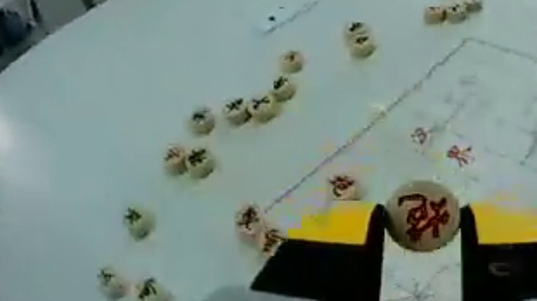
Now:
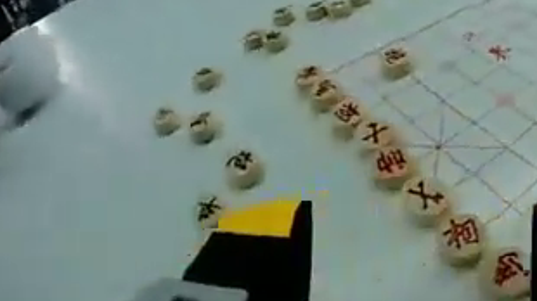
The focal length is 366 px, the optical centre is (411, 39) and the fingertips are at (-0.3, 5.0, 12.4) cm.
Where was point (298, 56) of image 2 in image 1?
[232, 184]
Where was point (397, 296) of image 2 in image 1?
out of view
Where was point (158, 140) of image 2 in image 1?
out of view
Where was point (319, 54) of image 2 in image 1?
[252, 181]
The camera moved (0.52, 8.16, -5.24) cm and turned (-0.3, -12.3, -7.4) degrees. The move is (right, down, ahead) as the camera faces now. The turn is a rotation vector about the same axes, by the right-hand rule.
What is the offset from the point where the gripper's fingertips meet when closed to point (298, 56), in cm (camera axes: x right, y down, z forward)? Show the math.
Match in image 1: (232, 184)
Lens distortion: too large to triangulate
Estimated depth ≈ 32.9 cm
Right of the camera ≈ -10.5 cm
Down from the camera ≈ 1.5 cm
Offset = (right, down, depth) - fingertips = (-10.5, 1.5, 32.9) - (-0.3, 5.0, 12.4) = (-10.2, -3.5, 20.5) cm
Between the fingers? no
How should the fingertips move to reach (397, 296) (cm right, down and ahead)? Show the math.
Match in image 1: out of view, so can't triangulate
Estimated depth ≈ 14.2 cm
Right of the camera ≈ -0.7 cm
Down from the camera ≈ 12.2 cm
Offset = (right, down, depth) - fingertips = (-0.7, 12.2, 14.2) - (-0.3, 5.0, 12.4) = (-0.4, 7.2, 1.8) cm
Between the fingers? no
